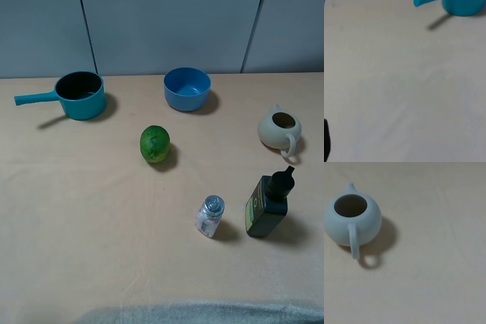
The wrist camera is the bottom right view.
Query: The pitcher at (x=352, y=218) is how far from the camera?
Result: It's roughly 436 millimeters from the lens.
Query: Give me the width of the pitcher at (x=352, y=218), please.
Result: Something like 80 millimeters.
